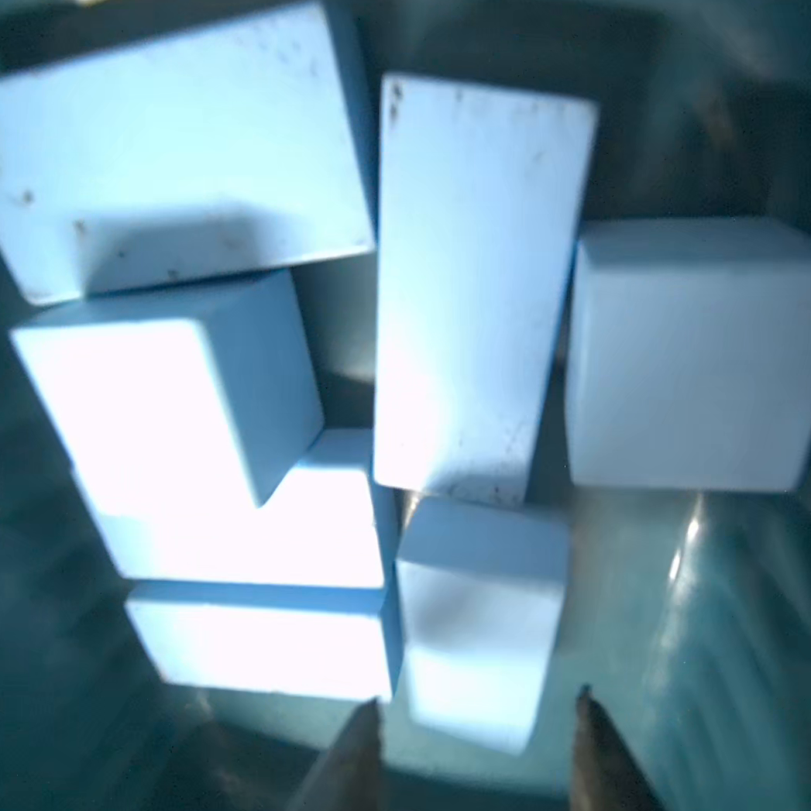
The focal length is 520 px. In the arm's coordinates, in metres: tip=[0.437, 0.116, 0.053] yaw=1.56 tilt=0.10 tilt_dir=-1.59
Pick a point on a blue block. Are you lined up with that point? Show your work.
Blue block: pixel (173, 381)
Spot straight below the gripper: (476, 684)
Error right in the picture ≈ -0.042 m
Error up in the picture ≈ 0.062 m
Picture right, in the arm's axes = (cos(yaw), sin(yaw)) = (cos(1.56), sin(1.56)) = (0.011, 1.000)
Picture up, in the arm's axes = (-sin(yaw), cos(yaw)) = (-1.000, 0.011)
Move = error right · picture right + error up · picture up = -0.042 · (0.011, 1.000) + 0.062 · (-1.000, 0.011) = (-0.062, -0.041) m
Goal = tip + move = (0.437, 0.116) + (-0.062, -0.041) = (0.375, 0.075) m
Length of the move = √((-0.062)² + (-0.041)²) = 0.074 m
Lined up (within 0.02 m)? 0.074 ≥ 0.02, so no
